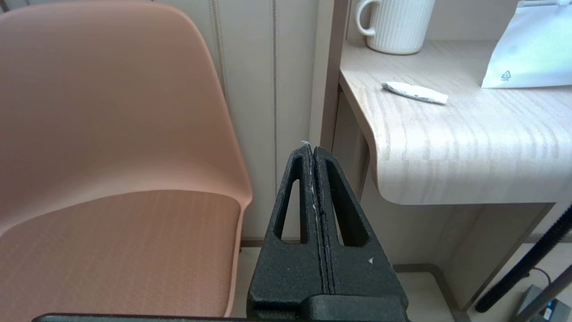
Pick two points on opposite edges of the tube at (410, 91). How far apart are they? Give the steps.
Real size ≈ 7.4 cm
Edges: (381, 84), (447, 100)
Size in the image = sqrt((447 - 381)^2 + (100 - 84)^2) = 68 px
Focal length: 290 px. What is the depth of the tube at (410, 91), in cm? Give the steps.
Distance = focal length * real size / size in the image = 290 * 7.4 / 68 = 31.6 cm
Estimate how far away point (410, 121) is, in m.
0.298
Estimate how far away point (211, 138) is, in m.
0.600
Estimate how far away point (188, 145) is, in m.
0.621
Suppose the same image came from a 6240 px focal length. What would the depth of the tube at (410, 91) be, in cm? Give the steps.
Distance = focal length * real size / size in the image = 6240 * 7.4 / 68 = 679.1 cm
